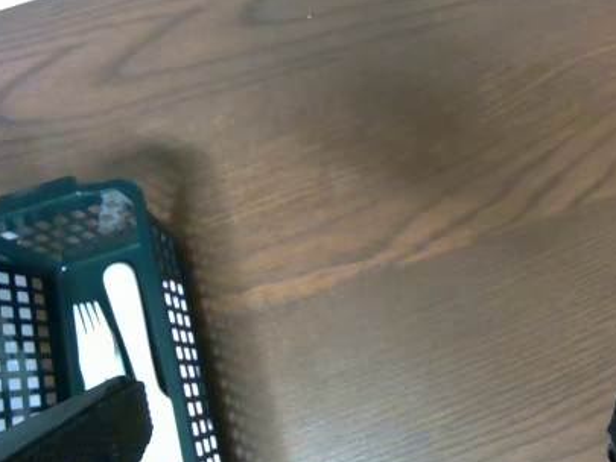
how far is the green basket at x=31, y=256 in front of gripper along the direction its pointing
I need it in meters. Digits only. 0.244
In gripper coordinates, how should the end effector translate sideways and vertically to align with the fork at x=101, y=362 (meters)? 0.204 to the left, 0.161 down
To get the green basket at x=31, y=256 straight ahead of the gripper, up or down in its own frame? down
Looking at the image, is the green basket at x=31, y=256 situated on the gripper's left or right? left
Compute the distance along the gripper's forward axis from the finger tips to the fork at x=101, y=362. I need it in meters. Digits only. 0.219
